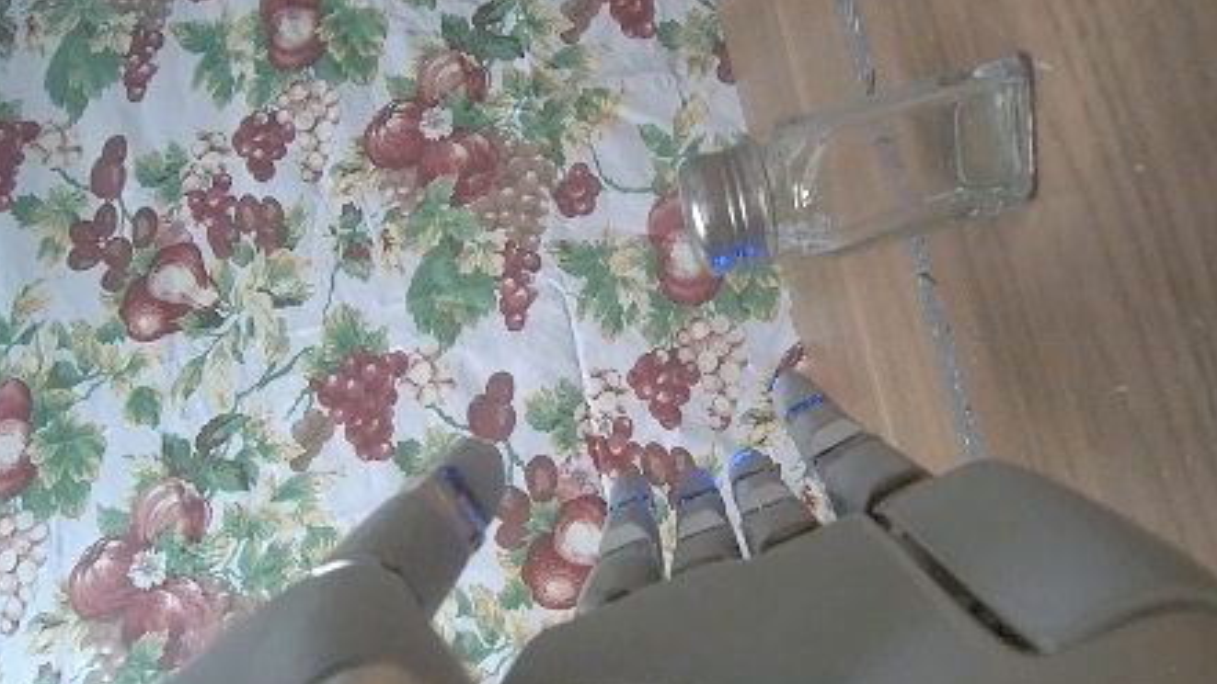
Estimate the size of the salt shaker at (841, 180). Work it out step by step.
Actual span ≈ 10.1 cm
Opposite edges: (689, 224), (1031, 126)
Span in the image = √((1031 - 689)² + (224 - 126)²) = 356 px
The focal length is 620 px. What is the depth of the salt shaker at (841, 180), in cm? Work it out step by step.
Distance = focal length × actual span / span in the image = 620 × 10.1 / 356 = 17.6 cm
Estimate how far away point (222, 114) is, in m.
0.572
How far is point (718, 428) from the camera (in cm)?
52.4
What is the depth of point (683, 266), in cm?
54.0
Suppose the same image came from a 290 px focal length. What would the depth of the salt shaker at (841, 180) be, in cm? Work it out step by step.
Distance = focal length × actual span / span in the image = 290 × 10.1 / 356 = 8.2 cm
